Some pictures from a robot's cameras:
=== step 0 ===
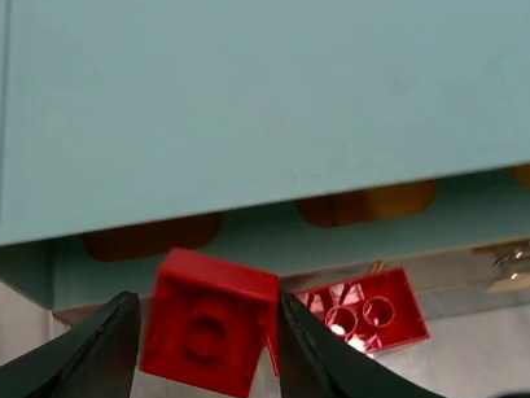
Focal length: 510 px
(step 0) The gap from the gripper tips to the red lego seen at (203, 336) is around 1cm.
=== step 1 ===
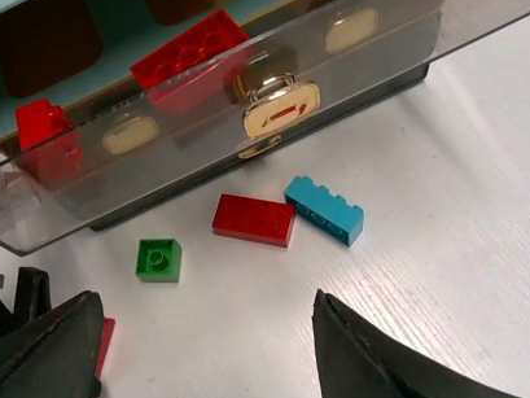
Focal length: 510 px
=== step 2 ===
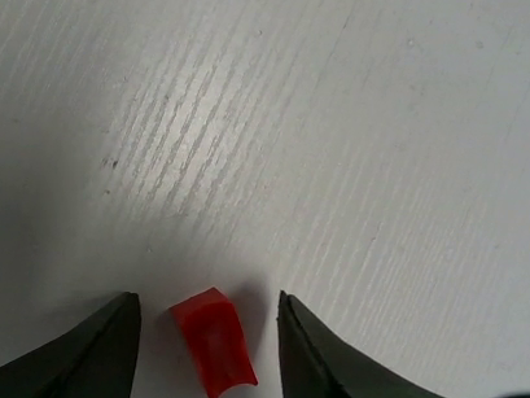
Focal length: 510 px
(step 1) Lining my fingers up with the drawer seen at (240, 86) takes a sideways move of 1cm to the right.
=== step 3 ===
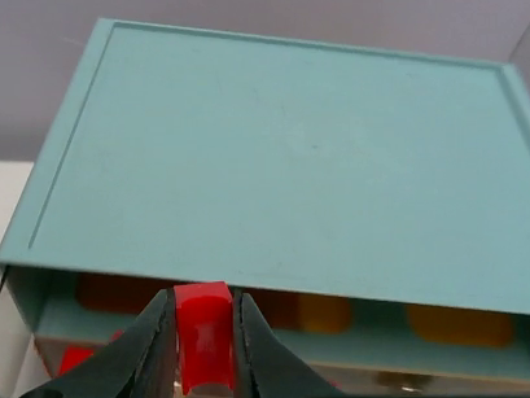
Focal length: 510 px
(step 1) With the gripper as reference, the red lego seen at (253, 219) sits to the right.
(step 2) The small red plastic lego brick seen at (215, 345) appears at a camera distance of 15cm.
